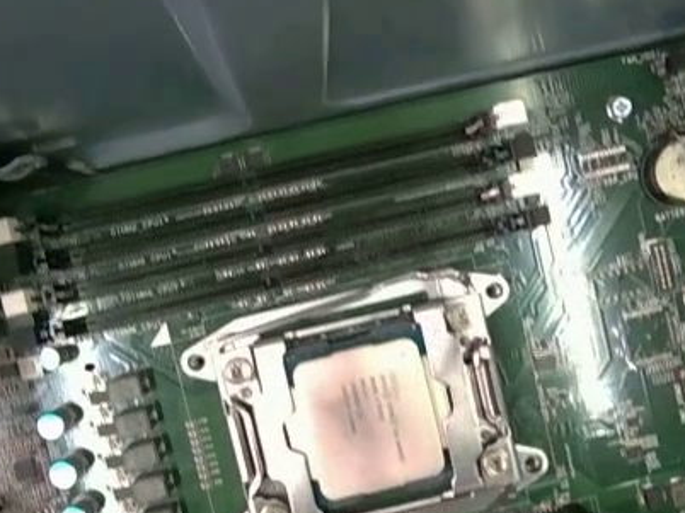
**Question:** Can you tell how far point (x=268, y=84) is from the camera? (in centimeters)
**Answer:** About 17.0 centimeters.

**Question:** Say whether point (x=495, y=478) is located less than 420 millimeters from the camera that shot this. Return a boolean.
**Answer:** True

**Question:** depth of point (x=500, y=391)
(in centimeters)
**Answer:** About 20.7 centimeters.

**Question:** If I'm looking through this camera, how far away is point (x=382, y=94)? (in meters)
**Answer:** About 0.205 meters.

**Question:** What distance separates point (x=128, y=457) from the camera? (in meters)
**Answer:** About 0.201 meters.

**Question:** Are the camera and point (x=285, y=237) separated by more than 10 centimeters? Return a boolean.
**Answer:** True

